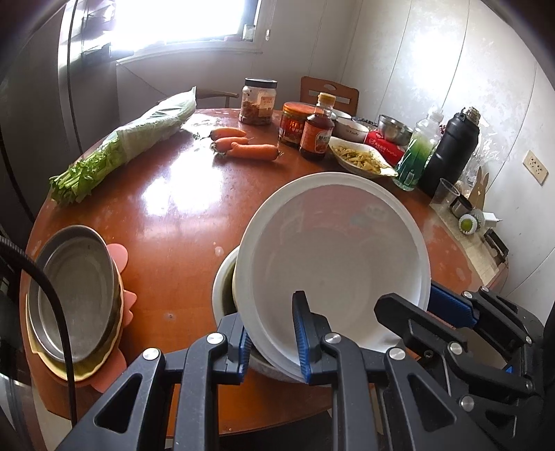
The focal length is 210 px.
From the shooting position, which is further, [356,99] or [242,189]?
[356,99]

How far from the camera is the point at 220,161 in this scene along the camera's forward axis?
382mm

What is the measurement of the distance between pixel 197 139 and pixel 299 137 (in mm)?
242

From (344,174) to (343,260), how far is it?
0.06 m

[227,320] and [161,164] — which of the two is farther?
[161,164]

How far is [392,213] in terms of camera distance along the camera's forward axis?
109 mm

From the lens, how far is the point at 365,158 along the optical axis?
1.483 feet

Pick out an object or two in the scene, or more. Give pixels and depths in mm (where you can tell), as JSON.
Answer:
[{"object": "black flask", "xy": [447, 149], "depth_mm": 375}, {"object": "silvery grey pan", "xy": [74, 291]}, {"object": "celery", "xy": [117, 149], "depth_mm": 286}, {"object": "red-brown sauce bottle", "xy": [317, 132], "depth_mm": 392}, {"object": "table", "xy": [166, 194], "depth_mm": 299}, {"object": "green bottle", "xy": [414, 152], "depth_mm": 384}]

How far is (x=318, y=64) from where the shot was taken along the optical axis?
3.535 ft

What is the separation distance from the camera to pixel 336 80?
119.7cm

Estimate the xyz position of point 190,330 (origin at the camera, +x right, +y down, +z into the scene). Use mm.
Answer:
(-81, 85, 182)

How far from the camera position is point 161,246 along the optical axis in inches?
9.33

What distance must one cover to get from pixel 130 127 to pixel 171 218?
22.6 cm

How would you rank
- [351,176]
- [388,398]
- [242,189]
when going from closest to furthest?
[388,398] < [351,176] < [242,189]

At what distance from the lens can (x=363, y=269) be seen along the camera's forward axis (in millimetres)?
135

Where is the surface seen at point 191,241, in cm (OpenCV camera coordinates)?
(-10.3, -0.1, 25.0)

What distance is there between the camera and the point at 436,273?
288 millimetres

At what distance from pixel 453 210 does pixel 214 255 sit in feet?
2.04
